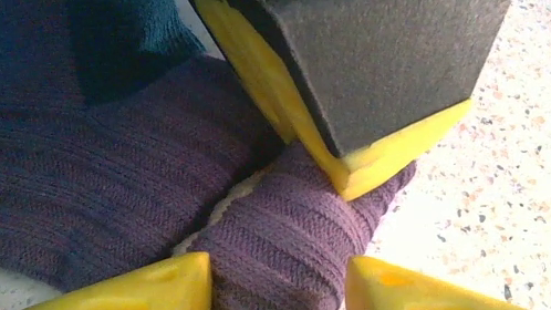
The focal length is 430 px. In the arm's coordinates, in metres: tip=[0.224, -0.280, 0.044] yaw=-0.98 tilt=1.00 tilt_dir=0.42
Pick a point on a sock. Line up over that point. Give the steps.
Sock: at (283, 243)
Going straight down, the gripper lands at: (277, 279)
Gap right in the image ≈ 0.000 m
Gap up in the image ≈ 0.007 m
Image right, in the arm's axes = (cos(yaw), sin(yaw)) = (cos(-0.98), sin(-0.98)) = (0.557, -0.830)
Image up, in the arm's axes = (-sin(yaw), cos(yaw)) = (0.830, 0.557)
Move = gap right × image right + gap up × image up = 0.000 × (0.557, -0.830) + 0.007 × (0.830, 0.557) = (0.006, 0.004) m
Goal = tip + move = (0.224, -0.280) + (0.006, 0.004) = (0.230, -0.276) m
Length of the move = √(0.006² + 0.004²) = 0.007 m
Lined up before the move (within 0.02 m)? 0.007 < 0.02, so yes
